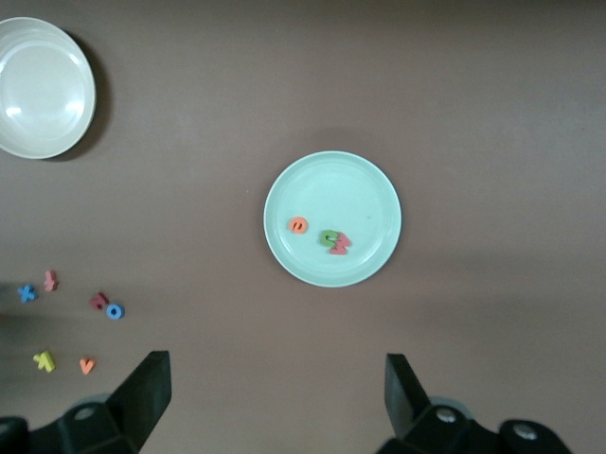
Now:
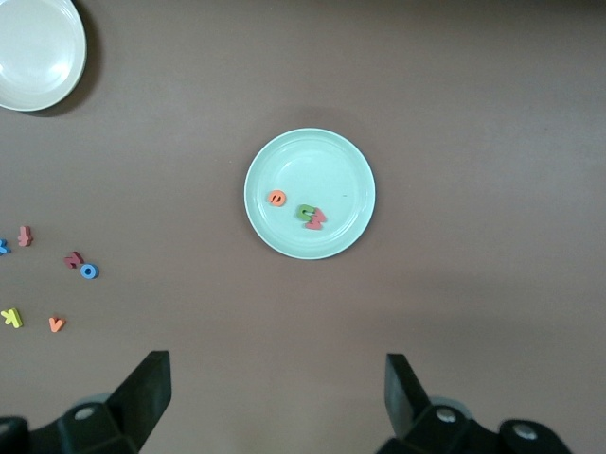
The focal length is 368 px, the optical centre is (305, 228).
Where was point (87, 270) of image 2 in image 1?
[113, 311]
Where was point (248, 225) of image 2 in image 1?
[270, 256]
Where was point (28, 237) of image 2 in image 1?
[54, 282]
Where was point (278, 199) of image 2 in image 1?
[300, 226]
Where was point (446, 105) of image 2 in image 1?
[470, 113]
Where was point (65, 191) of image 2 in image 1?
[86, 233]
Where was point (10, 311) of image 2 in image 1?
[42, 355]
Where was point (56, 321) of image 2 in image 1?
[86, 362]
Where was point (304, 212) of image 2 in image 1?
[327, 238]
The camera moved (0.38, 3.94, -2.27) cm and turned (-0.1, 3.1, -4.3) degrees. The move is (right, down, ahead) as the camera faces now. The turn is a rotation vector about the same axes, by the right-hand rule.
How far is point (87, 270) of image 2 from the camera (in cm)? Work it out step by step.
In image 1: (113, 311)
Lens distortion: small
Corrected for the turn = (113, 311) rotated by (0.1, -3.1, 4.3) degrees = (81, 297)
Shift in y = 297 - 270 = 27 px
Pixels from centre = 297 - 228 = 69 px
Depth = (focal length * move down - pixels from centre * move ahead) / shift = (368 * 3.94 - 69 * (-2.27)) / 27 = (1449.92 - (-156.63)) / 27 = 1606.55 / 27 = 59.5 cm
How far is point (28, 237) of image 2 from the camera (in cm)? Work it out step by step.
In image 1: (54, 282)
Lens distortion: small
Corrected for the turn = (54, 282) rotated by (0.1, -3.1, 4.3) degrees = (20, 263)
Shift in y = 263 - 237 = 26 px
Pixels from centre = 263 - 228 = 35 px
Depth = (focal length * move down - pixels from centre * move ahead) / shift = (368 * 3.94 - 35 * (-2.27)) / 26 = (1449.92 - (-79.45)) / 26 = 1529.37 / 26 = 58.8 cm
